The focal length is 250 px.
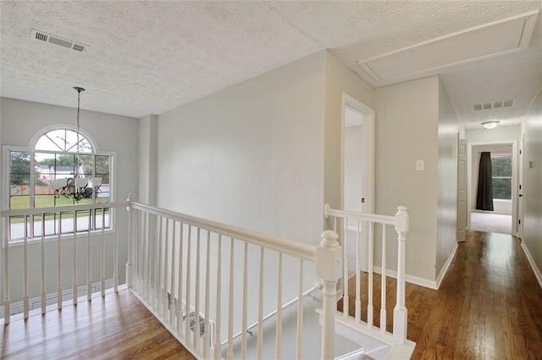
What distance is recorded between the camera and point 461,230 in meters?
4.76

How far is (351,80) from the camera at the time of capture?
2748 millimetres

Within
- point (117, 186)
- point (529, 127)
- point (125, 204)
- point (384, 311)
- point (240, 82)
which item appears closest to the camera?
point (384, 311)

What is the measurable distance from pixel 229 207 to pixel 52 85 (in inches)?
114

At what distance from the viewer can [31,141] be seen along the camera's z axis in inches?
164

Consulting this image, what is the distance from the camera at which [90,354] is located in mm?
1817

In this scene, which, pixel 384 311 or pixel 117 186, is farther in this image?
pixel 117 186

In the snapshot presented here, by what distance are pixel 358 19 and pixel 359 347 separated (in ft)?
8.50

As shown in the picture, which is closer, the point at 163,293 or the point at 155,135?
the point at 163,293

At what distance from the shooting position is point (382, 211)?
3.16 meters

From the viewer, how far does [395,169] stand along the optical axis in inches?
121

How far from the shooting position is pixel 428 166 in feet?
9.25

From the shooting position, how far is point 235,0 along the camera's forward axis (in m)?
1.74

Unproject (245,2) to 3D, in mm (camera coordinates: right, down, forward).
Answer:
(-179, -1229, 1754)

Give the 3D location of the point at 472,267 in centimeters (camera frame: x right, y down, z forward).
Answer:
(272, 117, 341)

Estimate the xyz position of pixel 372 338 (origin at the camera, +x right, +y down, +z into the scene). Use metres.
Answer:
(0.77, 1.20, 1.93)

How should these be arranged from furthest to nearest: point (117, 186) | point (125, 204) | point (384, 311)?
point (117, 186) > point (125, 204) > point (384, 311)

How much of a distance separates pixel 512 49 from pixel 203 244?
4139 millimetres

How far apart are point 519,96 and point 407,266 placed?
2.93 meters

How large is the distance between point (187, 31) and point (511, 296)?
13.0 feet

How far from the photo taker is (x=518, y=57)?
2404mm

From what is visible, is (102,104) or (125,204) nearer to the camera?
(125,204)

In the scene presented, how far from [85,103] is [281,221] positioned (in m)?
3.99
